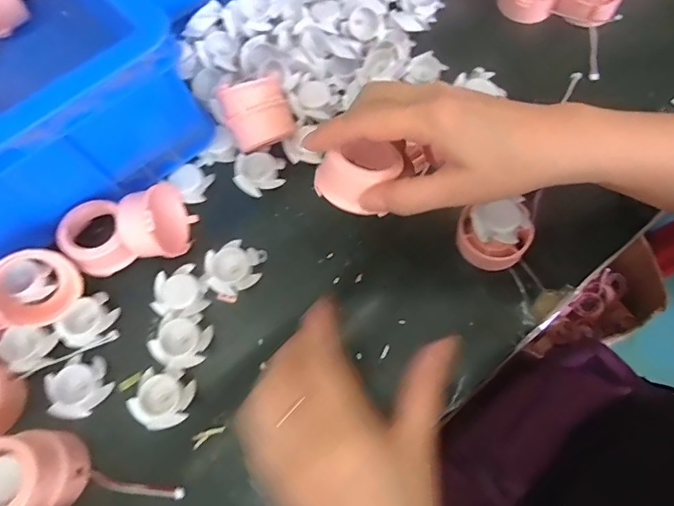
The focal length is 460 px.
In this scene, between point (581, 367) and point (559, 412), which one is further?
point (581, 367)

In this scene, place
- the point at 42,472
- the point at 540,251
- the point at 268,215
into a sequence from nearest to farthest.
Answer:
the point at 42,472 → the point at 540,251 → the point at 268,215

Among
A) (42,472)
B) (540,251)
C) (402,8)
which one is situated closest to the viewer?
(42,472)

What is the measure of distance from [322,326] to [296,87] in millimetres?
231

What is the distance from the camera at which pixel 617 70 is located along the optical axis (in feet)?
1.30

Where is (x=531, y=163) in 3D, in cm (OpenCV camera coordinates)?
(10.5, -4.8, 24.1)

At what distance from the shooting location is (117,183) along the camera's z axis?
1.243ft

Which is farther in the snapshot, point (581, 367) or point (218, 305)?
point (581, 367)

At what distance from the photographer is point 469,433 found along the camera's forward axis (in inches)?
17.12

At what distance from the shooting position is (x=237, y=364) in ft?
1.16

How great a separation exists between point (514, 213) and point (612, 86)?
187 mm

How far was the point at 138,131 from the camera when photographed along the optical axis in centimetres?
37.6

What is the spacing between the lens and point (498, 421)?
42.5cm

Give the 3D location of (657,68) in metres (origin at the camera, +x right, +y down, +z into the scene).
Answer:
(0.289, -0.167, 0.394)

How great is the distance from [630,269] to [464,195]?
783mm

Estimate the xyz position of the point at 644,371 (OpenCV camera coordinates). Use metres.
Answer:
(0.698, 0.269, 0.993)

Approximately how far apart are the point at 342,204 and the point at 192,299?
0.15m

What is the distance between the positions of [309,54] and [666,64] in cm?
32.1

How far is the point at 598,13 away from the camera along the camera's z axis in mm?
404

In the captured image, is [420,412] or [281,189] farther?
[281,189]

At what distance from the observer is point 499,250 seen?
33.7 cm

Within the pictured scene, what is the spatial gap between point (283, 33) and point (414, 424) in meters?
0.34

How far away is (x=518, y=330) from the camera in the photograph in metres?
0.33
